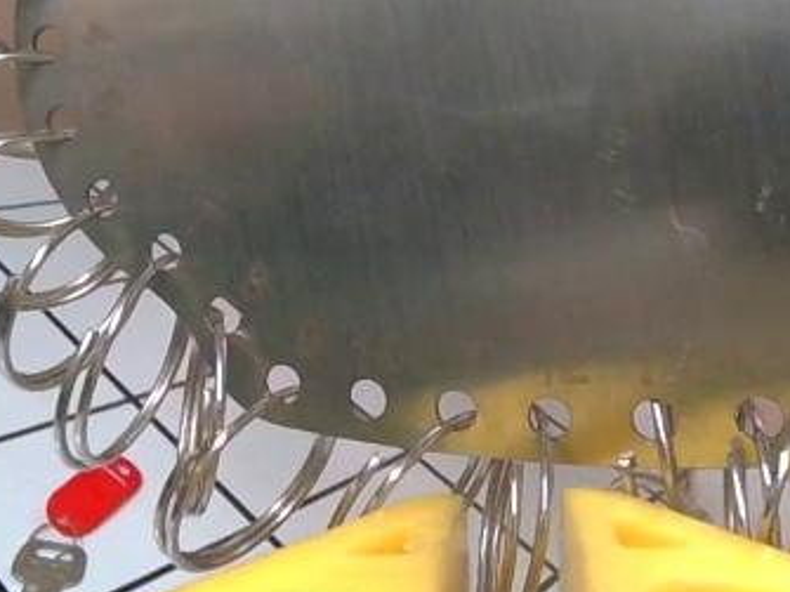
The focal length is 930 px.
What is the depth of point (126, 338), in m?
0.498
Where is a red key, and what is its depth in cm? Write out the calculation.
Position in the image: (90, 494)
Opposite edges: (53, 528), (134, 463)
Apparent size = √((134 − 53)² + (528 − 463)²) = 104 px
Real size ≈ 4.5 cm
Distance = focal length × real size ÷ apparent size = 930 × 4.5 ÷ 104 = 40.2 cm
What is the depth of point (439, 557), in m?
0.075
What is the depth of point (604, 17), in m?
0.086
